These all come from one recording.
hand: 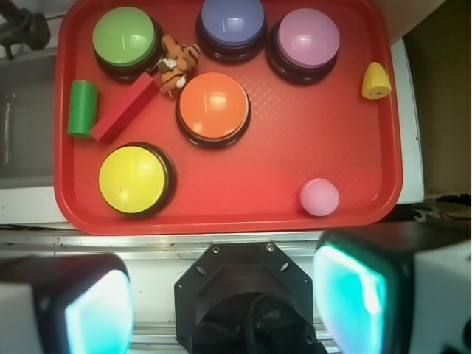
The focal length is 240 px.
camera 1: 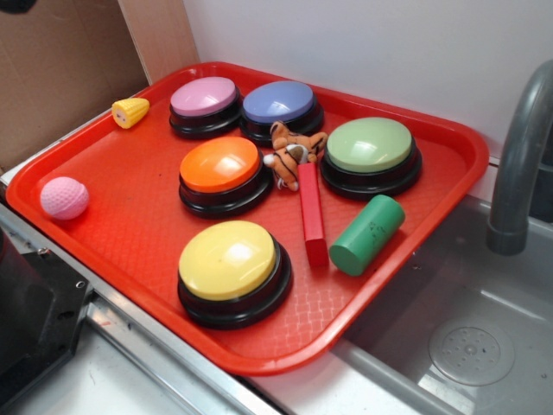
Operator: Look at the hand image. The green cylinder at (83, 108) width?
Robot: 2.7 cm
